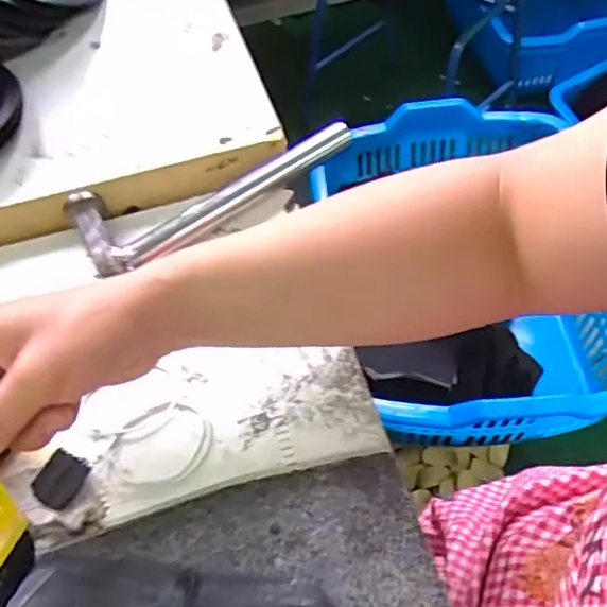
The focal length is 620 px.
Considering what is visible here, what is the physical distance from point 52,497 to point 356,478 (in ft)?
0.57

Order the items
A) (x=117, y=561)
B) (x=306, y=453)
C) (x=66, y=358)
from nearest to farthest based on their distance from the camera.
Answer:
1. (x=66, y=358)
2. (x=117, y=561)
3. (x=306, y=453)

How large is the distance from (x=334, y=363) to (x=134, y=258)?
0.15 metres

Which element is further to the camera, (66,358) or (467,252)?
(467,252)

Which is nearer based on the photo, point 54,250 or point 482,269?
point 482,269

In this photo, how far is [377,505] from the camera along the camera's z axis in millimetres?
329

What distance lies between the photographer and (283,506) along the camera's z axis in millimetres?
330

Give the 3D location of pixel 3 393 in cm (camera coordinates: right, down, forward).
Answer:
(-13.2, 3.9, 27.5)

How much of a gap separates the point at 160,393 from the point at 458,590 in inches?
8.99

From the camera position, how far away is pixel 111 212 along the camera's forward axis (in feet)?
1.56

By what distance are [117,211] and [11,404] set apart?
0.23m

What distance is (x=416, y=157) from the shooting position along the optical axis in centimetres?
106.1

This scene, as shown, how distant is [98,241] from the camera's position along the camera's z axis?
16.91 inches

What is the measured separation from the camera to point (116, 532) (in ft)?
1.08

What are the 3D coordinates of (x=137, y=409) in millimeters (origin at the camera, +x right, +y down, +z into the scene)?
(-102, 65, 383)

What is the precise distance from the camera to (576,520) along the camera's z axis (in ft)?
1.30

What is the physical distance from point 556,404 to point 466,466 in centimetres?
45.2

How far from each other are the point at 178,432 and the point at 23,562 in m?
0.11

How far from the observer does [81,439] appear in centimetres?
37.5

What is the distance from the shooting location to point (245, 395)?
1.266 feet

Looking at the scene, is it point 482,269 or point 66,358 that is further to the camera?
point 482,269

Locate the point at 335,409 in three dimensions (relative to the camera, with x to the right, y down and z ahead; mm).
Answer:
(20, 64, 378)

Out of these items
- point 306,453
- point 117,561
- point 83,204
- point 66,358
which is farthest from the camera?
point 83,204
